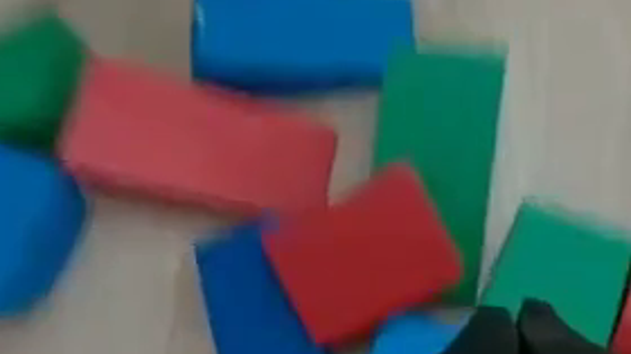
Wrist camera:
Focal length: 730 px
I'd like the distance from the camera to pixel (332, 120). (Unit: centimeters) About 20.7 centimeters.
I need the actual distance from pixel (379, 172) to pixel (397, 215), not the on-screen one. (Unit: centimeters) About 1.1 centimeters.
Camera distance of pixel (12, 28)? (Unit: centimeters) About 21.1 centimeters.
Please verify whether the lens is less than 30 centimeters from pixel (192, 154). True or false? True.
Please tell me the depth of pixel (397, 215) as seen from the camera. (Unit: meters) About 0.168 meters.
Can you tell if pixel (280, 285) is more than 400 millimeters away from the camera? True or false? False.
